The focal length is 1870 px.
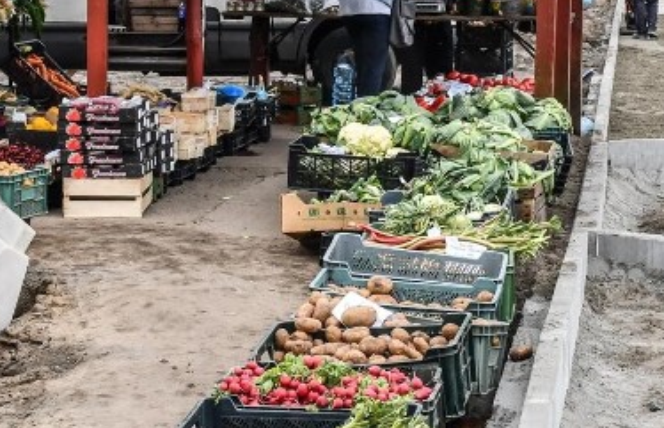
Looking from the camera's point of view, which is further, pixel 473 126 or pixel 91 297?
pixel 473 126

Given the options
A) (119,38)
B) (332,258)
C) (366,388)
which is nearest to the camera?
(366,388)

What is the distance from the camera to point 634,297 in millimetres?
10588

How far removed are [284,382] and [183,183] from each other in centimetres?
696

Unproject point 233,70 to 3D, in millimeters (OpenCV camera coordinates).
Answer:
(-998, -1457, 18981)

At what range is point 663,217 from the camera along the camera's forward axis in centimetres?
1341

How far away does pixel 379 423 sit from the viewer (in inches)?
250

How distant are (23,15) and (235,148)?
292cm

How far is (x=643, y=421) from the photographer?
8080mm

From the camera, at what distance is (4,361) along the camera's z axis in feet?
29.7

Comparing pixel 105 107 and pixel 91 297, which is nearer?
pixel 91 297

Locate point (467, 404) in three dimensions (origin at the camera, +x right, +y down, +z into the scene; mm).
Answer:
(549, 767, 7548)

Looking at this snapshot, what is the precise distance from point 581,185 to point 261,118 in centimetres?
312

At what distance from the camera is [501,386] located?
779 centimetres

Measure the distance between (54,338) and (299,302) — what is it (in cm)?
132

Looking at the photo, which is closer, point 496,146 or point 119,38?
point 496,146

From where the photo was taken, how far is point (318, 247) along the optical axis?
11.1m

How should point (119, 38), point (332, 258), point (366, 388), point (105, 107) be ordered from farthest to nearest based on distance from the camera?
point (119, 38), point (105, 107), point (332, 258), point (366, 388)

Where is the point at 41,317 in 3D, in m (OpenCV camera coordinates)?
(-1.48, 0.53, 9.59)

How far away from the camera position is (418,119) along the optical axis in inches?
489

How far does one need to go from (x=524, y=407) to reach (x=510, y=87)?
8180mm

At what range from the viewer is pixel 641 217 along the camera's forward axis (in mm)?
13468

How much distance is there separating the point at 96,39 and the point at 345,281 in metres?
4.37
